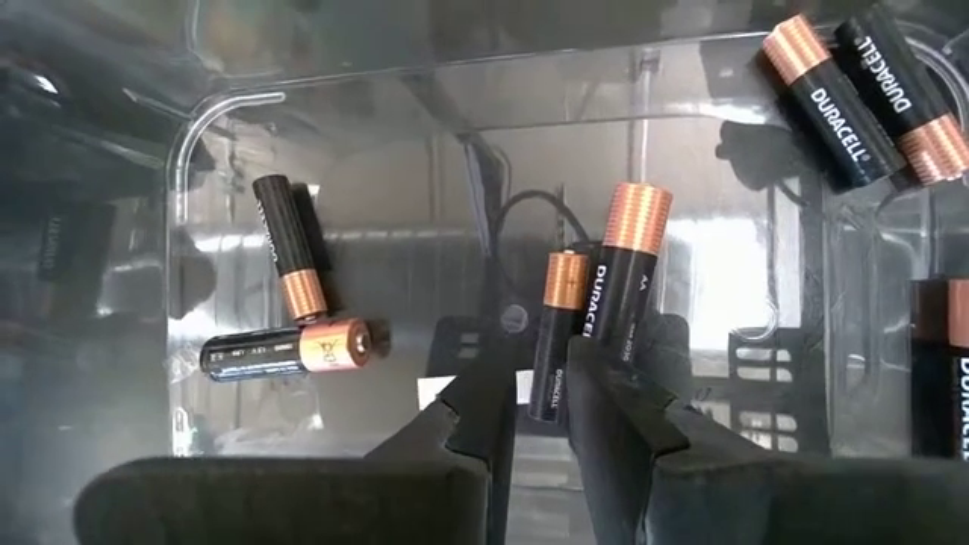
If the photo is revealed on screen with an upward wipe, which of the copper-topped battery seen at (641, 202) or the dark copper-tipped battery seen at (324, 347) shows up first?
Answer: the dark copper-tipped battery
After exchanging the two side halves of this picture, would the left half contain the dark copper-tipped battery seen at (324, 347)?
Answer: no
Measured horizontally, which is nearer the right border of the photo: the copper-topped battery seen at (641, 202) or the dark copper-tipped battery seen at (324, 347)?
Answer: the copper-topped battery
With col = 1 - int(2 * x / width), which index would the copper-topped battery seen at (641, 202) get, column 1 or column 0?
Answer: column 0
